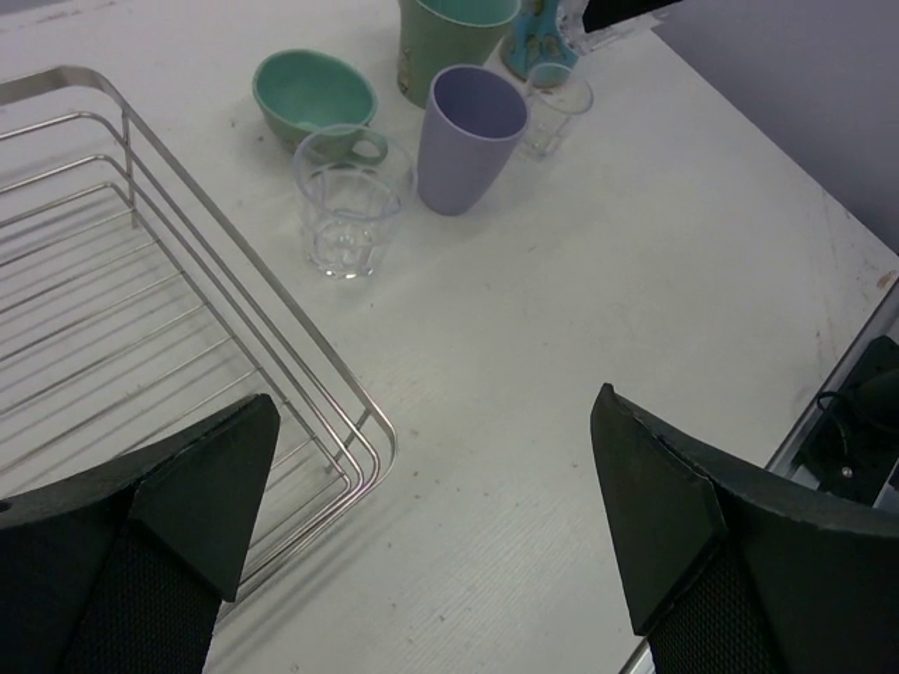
Input: If I pad the canvas so the dish rack at pixel [145, 319] ends up centred, which side needs no padding, right or left?
Output: Right
Input: Which way should the gripper drift, left or right, to steer clear of the dish rack at pixel [145, 319]?
Output: Right
